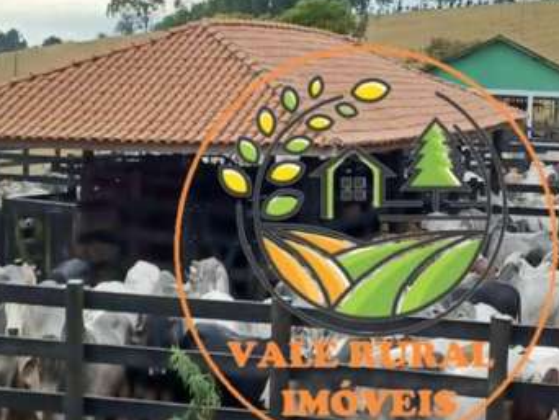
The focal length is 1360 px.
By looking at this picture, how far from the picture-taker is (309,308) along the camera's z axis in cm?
828

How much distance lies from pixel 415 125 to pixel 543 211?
11.5ft

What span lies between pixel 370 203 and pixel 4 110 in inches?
164

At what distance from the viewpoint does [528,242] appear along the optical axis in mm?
15135

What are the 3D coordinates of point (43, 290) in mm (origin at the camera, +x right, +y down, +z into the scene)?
(-1252, 426, 7278)

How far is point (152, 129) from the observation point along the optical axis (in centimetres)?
1390

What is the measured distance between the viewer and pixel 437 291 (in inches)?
371

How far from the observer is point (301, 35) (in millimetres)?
19104

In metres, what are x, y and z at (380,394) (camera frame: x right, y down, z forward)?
(0.52, 0.95, 6.92)

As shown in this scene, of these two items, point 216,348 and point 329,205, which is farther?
point 329,205

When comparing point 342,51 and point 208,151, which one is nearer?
point 208,151

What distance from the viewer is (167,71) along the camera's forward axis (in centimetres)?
1572

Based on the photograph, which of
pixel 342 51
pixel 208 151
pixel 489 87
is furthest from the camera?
pixel 489 87

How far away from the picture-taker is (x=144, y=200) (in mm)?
15193

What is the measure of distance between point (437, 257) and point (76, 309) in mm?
3634

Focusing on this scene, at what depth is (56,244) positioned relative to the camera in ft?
45.1

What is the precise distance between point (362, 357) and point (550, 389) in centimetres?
121

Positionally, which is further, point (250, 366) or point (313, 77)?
point (313, 77)

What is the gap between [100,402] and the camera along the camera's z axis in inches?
282

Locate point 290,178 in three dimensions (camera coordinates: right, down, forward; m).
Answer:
(0.10, -0.28, 12.10)

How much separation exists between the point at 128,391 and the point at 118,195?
7219mm

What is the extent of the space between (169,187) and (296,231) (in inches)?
224

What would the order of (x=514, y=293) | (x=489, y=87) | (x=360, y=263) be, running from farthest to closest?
(x=489, y=87) > (x=514, y=293) > (x=360, y=263)
